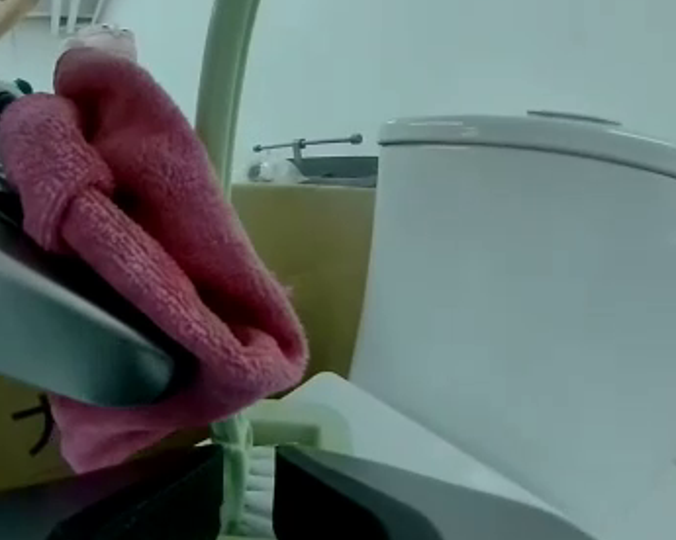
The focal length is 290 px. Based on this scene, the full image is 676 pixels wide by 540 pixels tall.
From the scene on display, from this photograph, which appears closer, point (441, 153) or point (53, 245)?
point (53, 245)

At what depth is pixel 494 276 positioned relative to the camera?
0.27m

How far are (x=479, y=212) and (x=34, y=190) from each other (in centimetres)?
29.8

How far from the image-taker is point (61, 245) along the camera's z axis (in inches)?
1.96

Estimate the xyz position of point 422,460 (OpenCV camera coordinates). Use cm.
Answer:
(9.1, 17.8, 25.8)

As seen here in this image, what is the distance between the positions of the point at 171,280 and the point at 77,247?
25 mm

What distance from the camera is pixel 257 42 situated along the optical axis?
710mm

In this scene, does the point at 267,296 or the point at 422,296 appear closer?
the point at 267,296

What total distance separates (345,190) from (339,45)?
367 mm

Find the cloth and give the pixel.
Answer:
(173, 253)

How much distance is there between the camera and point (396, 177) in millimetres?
316

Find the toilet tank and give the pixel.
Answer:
(553, 319)

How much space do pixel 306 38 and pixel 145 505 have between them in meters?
0.83

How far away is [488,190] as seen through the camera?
0.853 ft

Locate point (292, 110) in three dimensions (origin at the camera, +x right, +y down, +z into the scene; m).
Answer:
(-0.091, -0.389, 0.681)

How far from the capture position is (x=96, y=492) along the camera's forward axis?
4.5 centimetres

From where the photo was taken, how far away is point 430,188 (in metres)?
0.29

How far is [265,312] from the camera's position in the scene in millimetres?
83

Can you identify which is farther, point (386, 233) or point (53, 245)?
point (386, 233)
